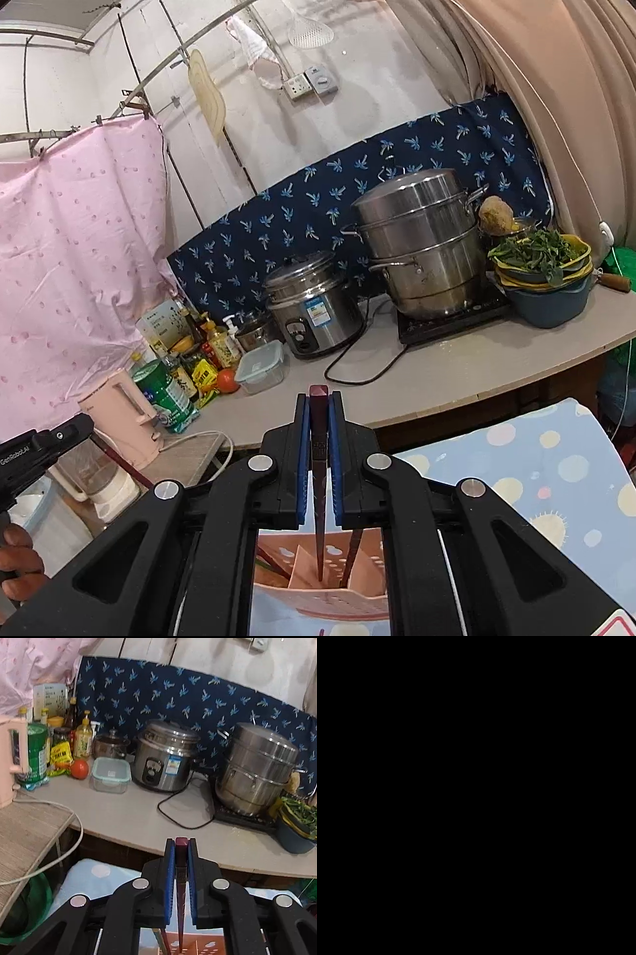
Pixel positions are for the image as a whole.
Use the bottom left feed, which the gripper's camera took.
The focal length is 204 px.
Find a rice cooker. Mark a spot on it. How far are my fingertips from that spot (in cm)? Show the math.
Where the fingertips would meet: at (181, 843), depth ≈ 13.1 cm
Rice cooker: at (163, 758), depth ≈ 73.9 cm
Ahead = object depth − fingertip depth = 73.9 − 13.1 = 60.8 cm
Right of the fingertips ≈ -6.3 cm
Down from the fingertips ≈ -15.4 cm
Total distance = √(ahead² + right² + down²) = √(60.8² + (-6.3)² + (-15.4)²) = 63.0 cm
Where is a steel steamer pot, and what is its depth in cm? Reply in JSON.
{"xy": [257, 771], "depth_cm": 66.9}
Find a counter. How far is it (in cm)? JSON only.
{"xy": [127, 814], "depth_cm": 63.5}
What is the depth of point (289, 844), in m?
0.688
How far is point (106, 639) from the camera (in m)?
0.846
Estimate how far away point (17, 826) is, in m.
0.387
